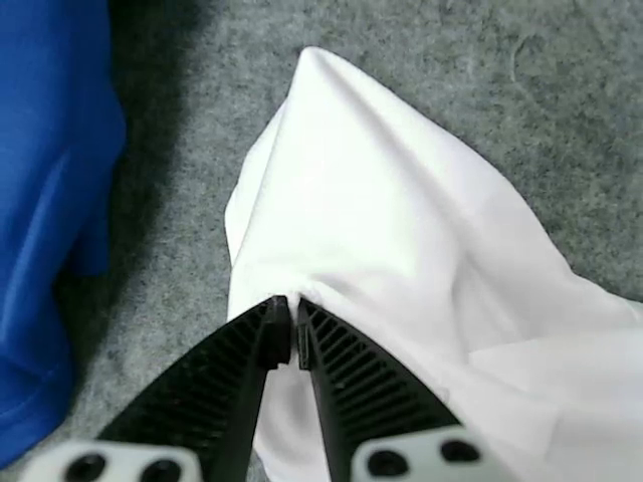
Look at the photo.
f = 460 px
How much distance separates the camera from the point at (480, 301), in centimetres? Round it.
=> 13cm.
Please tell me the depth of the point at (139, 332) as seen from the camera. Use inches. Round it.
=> That's 6in.
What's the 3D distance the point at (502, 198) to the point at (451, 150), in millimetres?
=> Around 20mm, point to point.
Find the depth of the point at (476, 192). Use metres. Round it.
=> That's 0.13m.
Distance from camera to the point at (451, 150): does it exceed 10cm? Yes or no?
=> yes
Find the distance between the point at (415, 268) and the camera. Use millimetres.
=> 125mm or so.
